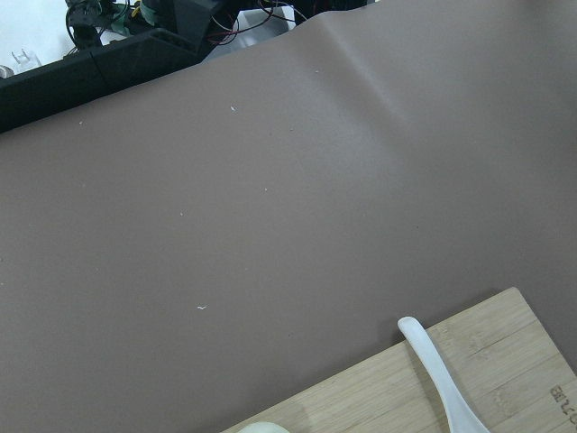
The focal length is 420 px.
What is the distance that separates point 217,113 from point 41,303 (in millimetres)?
254

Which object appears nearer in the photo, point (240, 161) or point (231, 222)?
point (231, 222)

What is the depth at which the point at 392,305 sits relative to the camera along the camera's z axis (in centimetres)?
38.3

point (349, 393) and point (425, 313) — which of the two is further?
point (425, 313)

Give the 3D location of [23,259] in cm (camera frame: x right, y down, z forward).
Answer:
(-24.4, 3.7, 38.5)

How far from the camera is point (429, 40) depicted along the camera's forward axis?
52.0 centimetres

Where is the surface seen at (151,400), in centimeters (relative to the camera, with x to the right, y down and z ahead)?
(-11.2, 14.8, 34.2)

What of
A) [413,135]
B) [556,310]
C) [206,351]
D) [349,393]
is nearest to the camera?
[349,393]

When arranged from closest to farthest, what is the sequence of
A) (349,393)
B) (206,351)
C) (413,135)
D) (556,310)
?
(349,393) → (206,351) → (556,310) → (413,135)

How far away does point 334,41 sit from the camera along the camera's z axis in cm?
50.9

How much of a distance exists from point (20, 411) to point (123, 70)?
1.109 feet

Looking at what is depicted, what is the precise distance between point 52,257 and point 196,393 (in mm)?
183

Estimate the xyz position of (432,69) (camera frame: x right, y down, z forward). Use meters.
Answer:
(0.171, -0.179, 0.501)

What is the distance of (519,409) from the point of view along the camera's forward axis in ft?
1.095

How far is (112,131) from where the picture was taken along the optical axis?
445 millimetres

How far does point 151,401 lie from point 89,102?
1.049ft

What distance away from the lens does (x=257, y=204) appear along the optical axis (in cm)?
41.9

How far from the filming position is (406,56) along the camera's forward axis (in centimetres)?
50.7

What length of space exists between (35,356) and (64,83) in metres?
0.266

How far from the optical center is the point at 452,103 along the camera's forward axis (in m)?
0.481

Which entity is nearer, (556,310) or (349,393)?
(349,393)

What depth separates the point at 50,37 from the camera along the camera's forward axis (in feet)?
2.034

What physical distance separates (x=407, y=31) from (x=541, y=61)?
6.63 inches
